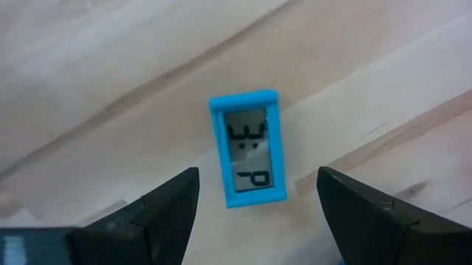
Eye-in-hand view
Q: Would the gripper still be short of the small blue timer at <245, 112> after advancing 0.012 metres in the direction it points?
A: Yes
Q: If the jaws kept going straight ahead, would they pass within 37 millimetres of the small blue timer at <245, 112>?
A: Yes
